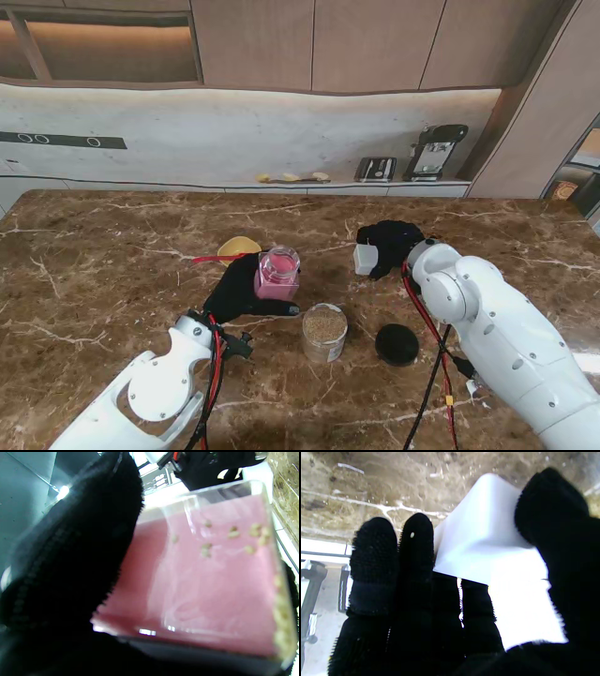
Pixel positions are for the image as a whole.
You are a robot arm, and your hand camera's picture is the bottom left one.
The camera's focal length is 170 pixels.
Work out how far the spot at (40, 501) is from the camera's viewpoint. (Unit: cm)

221.5 cm.

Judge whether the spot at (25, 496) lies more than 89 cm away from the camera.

Yes.

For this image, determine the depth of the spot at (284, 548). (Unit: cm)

Looks like 47.6 cm.

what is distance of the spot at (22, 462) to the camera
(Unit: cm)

Roughly 212.1 cm from the viewpoint.

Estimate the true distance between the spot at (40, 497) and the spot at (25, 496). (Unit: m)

Straight line: 0.145 m.

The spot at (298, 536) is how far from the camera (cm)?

About 40.4 cm.

